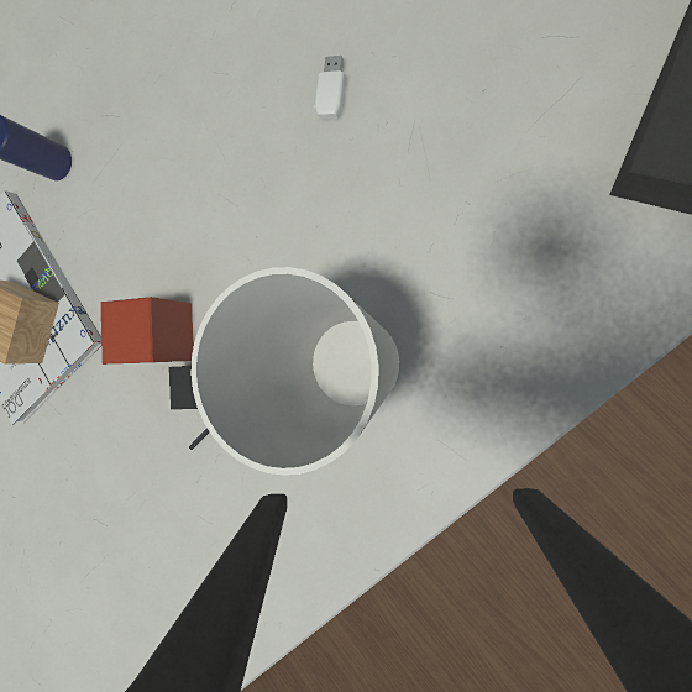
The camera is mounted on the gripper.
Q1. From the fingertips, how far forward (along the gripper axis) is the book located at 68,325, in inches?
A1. Close to 9.7 in.

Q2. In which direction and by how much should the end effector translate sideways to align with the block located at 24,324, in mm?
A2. 280 mm left to line up with the block located at 24,324.

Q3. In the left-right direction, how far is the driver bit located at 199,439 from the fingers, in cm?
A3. For the driver bit located at 199,439: 13.1 cm left.

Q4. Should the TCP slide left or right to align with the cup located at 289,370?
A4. Left, I think.

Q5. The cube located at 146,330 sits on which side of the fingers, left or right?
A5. Easy: left.

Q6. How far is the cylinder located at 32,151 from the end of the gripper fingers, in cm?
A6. 40.4 cm in a straight line.

